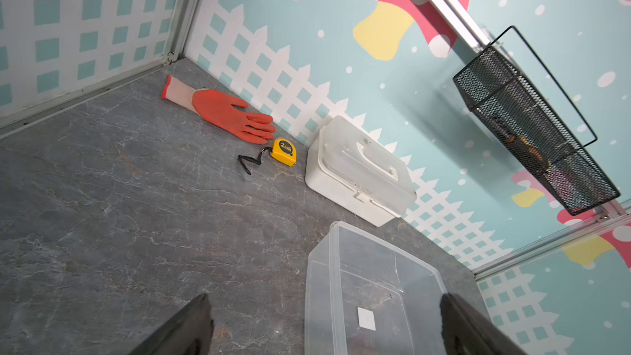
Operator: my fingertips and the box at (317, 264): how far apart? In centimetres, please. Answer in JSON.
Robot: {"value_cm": 29.5}
